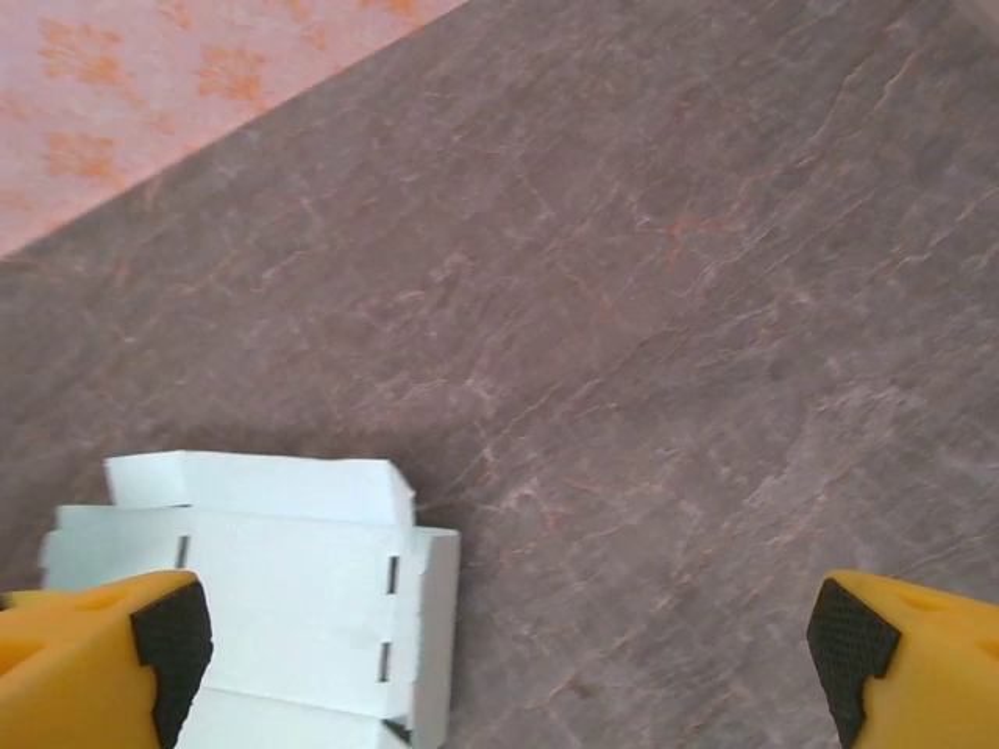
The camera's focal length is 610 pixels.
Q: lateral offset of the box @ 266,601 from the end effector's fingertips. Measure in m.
Left: 0.140 m.
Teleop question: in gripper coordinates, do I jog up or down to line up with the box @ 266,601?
Down.
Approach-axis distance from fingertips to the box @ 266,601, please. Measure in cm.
Approx. 19.0 cm.
